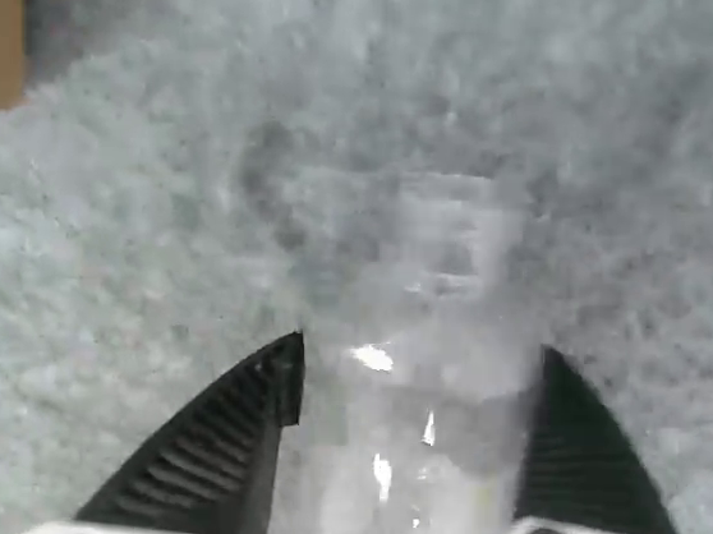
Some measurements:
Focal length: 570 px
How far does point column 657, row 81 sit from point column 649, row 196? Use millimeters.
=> 21 mm
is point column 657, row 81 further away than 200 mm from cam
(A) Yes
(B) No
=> B
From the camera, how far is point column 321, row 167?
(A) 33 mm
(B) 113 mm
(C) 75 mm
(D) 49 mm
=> B
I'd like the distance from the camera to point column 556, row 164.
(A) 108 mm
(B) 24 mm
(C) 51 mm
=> A
